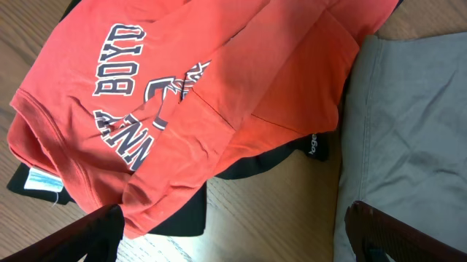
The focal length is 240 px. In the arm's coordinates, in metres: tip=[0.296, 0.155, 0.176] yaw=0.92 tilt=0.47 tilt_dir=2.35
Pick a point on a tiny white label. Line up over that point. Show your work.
Tiny white label: pixel (41, 181)
Spot straight below the gripper: (223, 163)
Offset right in the picture ≈ -0.190 m
Offset up in the picture ≈ -0.020 m
Picture right, in the arm's axes = (cos(yaw), sin(yaw)) = (cos(0.92), sin(0.92)) = (0.606, 0.796)
Picture up, in the arm's axes = (-sin(yaw), cos(yaw)) = (-0.796, 0.606)
Move = offset right * picture right + offset up * picture up = -0.190 * (0.606, 0.796) + (-0.020) * (-0.796, 0.606) = (-0.099, -0.163) m
New position = tip + move = (0.296, 0.155) + (-0.099, -0.163) = (0.197, -0.008) m
Length of the move = sqrt((-0.099)^2 + (-0.163)^2) = 0.191 m
Lined up already (within 0.02 m)? 0.191 >= 0.02, so no
